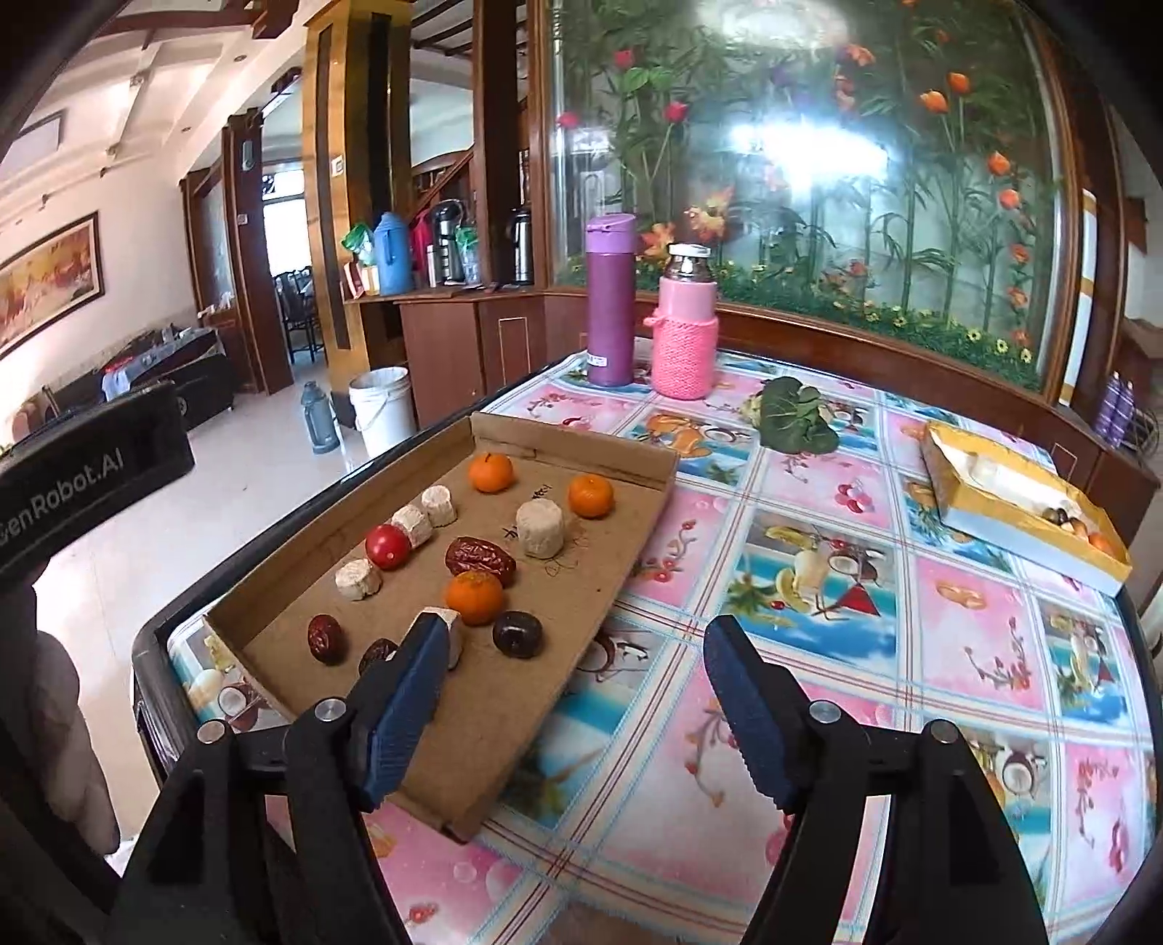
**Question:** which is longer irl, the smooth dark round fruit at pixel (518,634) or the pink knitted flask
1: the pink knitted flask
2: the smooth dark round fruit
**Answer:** 1

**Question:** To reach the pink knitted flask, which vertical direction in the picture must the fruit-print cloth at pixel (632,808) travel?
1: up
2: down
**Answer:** 1

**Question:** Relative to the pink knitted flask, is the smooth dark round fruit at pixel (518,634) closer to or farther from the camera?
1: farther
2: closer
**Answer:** 2

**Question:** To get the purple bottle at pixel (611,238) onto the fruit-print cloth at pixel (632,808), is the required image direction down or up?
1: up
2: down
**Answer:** 2

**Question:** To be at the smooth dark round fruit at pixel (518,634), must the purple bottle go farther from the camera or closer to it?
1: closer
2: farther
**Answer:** 1

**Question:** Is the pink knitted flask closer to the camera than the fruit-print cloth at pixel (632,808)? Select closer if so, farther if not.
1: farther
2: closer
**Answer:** 1

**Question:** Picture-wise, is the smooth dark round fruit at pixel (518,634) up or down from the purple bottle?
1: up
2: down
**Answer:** 2

